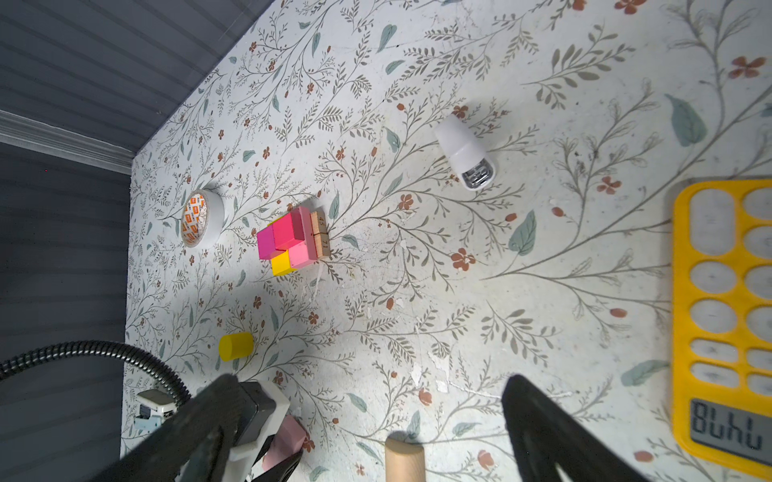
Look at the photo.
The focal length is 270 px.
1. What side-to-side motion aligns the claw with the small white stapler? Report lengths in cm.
6.8 to the right
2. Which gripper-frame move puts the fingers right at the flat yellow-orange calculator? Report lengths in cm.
18.0 to the right; 1.0 up; 7.2 forward
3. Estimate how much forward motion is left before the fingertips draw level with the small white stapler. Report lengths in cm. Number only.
13.7
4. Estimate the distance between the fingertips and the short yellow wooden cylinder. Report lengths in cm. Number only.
31.4
